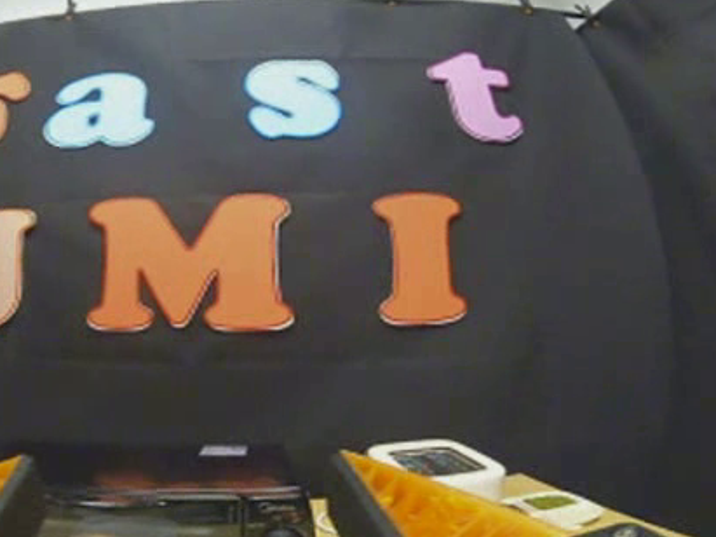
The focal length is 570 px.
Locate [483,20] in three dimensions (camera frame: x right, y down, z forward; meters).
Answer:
(0.330, -0.640, 1.191)

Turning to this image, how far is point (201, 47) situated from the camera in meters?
1.067

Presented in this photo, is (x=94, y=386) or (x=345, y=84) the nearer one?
(x=94, y=386)

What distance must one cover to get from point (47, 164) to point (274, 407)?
682mm

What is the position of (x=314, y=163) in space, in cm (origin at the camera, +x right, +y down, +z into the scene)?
(-7.5, -22.4, 104.8)

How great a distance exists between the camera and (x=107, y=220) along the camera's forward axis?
0.964 metres

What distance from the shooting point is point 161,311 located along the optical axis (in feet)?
3.122

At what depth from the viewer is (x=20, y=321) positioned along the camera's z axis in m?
0.904

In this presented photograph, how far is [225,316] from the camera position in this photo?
96.8 cm

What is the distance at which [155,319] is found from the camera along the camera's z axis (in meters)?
0.947

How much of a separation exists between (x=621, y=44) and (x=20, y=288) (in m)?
1.461

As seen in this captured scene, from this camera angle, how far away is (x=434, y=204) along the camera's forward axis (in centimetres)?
106.9

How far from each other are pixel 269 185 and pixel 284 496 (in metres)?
0.726

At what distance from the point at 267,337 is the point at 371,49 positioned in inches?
27.74

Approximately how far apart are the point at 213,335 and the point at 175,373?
0.103 m

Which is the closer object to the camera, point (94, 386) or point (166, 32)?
point (94, 386)

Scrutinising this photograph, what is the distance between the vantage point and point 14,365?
88.7 cm

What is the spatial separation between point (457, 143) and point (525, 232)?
236 millimetres

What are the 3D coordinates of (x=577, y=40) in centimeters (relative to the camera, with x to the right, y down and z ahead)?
(57.1, -60.1, 120.6)

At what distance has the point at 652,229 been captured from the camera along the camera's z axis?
113.9 cm
